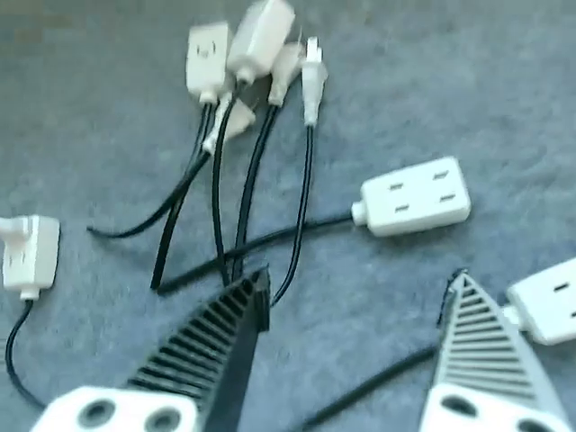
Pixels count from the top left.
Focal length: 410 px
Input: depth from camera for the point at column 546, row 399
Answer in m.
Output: 0.078 metres
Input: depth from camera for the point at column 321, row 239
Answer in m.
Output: 0.241 metres
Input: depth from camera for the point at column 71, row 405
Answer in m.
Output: 0.074 metres
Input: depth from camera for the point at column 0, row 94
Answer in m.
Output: 0.391 metres
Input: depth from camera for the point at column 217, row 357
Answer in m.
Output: 0.094 metres
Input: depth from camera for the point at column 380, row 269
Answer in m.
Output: 0.224 metres
